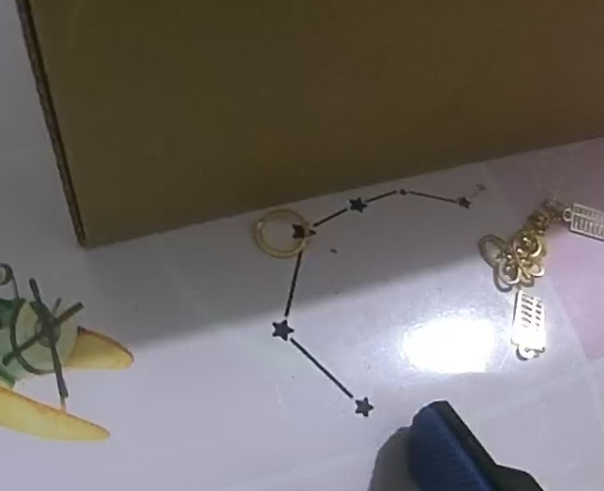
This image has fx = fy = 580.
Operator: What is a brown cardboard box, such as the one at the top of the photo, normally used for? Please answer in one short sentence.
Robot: It is normally used for storing or shipping items.
Operator: Depth of the point at (478, 317) minus depth of the point at (61, 73), in centimetres? Digits only.
Robot: 5.3
Operator: What depth would a depth sensor at the camera report for the point at (329, 312), in centimetres? Digits only.
Robot: 13.6
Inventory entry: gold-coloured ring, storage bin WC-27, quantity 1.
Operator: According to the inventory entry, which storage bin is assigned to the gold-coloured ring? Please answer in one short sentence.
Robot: The ring is assigned to storage bin WC-27.
Operator: Guess how far the gold flower charm at (521, 256) is from the lens. In centimetres, please. Digits only.
Robot: 15.6
Operator: I'd like the distance from the camera to the point at (257, 23). In centimetres, please. Digits only.
Robot: 9.7
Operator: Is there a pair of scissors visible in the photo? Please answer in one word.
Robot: No
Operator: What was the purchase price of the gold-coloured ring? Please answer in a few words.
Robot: Cannot tell from the photo.
